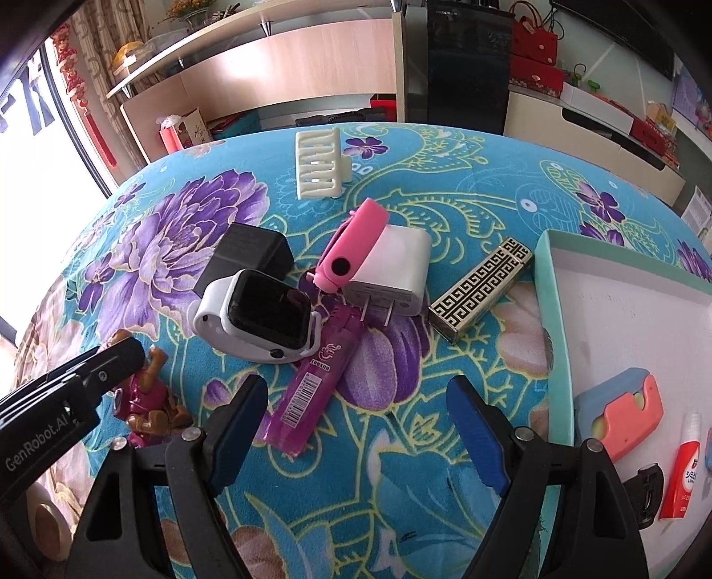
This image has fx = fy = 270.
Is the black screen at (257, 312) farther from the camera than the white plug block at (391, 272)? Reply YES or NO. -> NO
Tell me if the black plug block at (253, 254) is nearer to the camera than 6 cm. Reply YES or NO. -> NO
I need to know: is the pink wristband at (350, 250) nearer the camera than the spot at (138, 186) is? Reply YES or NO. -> YES
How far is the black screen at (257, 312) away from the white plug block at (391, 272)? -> 65 mm
